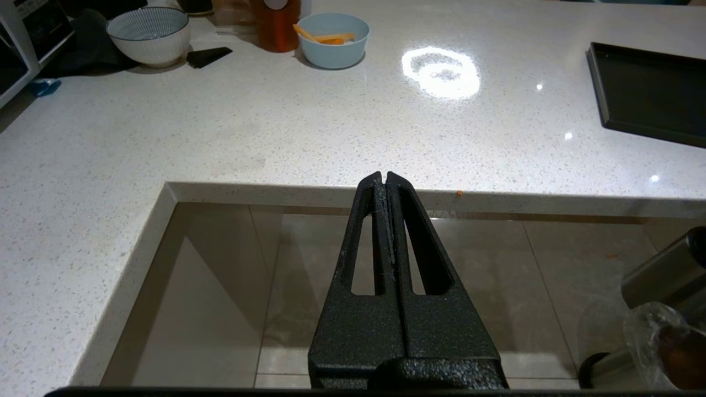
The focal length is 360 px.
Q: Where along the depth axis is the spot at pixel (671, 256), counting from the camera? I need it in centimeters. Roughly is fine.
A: Approximately 113 cm.
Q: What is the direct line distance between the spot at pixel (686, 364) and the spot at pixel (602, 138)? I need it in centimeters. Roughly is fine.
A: About 85 cm.
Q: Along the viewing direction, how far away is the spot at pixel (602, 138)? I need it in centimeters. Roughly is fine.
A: Somewhere near 49 cm.
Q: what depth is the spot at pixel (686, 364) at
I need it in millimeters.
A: The spot at pixel (686, 364) sits about 932 mm away.
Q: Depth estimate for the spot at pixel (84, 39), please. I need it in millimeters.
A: It's 542 mm away.
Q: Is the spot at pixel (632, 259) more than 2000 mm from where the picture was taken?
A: No.
